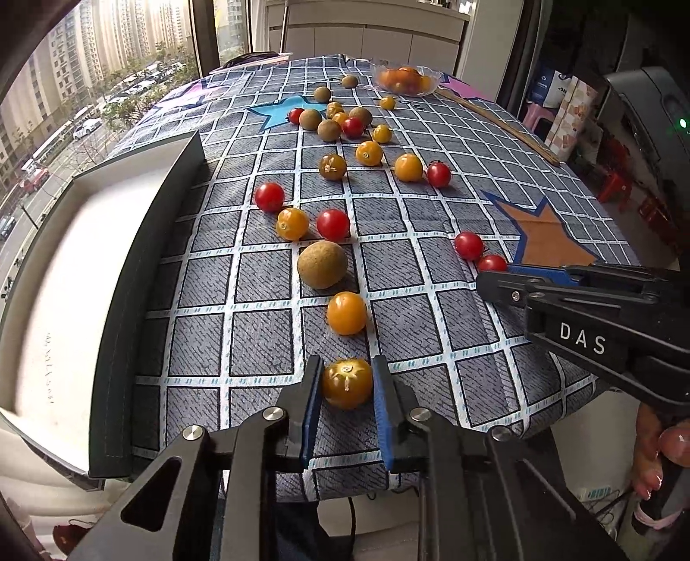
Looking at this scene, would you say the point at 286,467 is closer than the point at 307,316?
Yes

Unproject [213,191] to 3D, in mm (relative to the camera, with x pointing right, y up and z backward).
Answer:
(-115, 88, -195)

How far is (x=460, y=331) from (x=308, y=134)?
245mm

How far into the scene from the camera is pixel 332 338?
0.451ft

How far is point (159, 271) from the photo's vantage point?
0.152 meters

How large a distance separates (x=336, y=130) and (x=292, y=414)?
250 mm

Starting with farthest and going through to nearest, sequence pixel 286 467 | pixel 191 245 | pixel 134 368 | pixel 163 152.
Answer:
pixel 163 152, pixel 191 245, pixel 134 368, pixel 286 467

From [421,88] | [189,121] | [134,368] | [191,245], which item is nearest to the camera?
[134,368]

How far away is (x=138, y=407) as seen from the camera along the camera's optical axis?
106 mm

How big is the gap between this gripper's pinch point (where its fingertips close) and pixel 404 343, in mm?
32

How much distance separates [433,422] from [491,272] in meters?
0.103

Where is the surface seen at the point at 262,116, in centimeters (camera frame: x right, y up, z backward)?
(-11.2, 23.4, -27.9)

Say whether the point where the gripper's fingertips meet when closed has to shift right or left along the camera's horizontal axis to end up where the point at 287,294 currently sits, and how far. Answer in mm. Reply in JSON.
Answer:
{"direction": "left", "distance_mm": 34}

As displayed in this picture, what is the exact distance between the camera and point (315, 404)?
0.088 meters

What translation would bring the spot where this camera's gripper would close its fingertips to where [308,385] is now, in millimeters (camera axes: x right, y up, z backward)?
(-14, 1, 36)

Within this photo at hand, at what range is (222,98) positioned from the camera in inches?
13.09

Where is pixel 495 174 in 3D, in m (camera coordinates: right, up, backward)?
(0.161, 0.132, -0.236)

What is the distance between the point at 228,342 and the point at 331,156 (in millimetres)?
157

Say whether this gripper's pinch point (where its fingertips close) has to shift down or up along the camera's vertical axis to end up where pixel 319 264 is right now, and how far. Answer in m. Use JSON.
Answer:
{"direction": "up", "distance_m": 0.050}

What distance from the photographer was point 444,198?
7.99 inches

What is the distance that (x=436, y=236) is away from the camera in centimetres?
17.6

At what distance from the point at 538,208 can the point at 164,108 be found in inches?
25.87

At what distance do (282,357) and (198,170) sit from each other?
0.206 metres

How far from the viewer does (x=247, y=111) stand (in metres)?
0.281

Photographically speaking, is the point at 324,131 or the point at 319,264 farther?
the point at 324,131

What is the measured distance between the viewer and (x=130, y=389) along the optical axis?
0.350 ft
